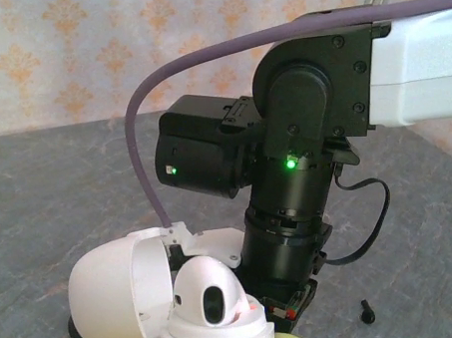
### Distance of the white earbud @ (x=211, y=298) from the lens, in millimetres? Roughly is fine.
66 mm.

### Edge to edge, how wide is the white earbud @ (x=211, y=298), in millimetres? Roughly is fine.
13 mm.

